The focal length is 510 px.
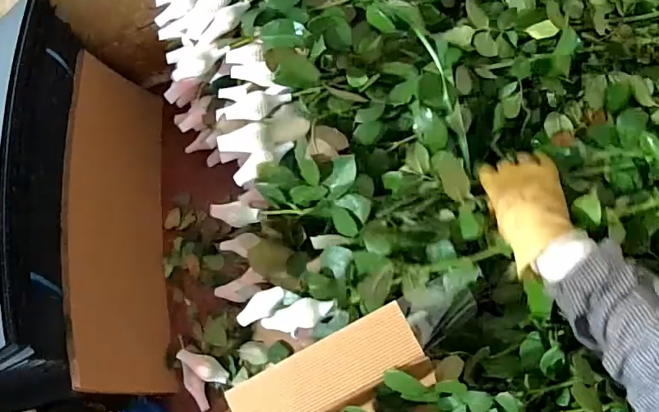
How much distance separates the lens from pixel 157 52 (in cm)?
90.0

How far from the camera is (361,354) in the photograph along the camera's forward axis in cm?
49.3

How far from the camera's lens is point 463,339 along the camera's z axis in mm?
558

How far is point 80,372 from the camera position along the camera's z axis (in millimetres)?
563

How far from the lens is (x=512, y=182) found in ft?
1.783

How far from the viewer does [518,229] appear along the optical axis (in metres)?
0.506

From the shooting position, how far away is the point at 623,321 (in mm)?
399

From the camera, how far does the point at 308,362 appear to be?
49.9 cm

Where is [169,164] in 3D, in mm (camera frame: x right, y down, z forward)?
(-295, -83, 899)

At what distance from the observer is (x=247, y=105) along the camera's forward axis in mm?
625
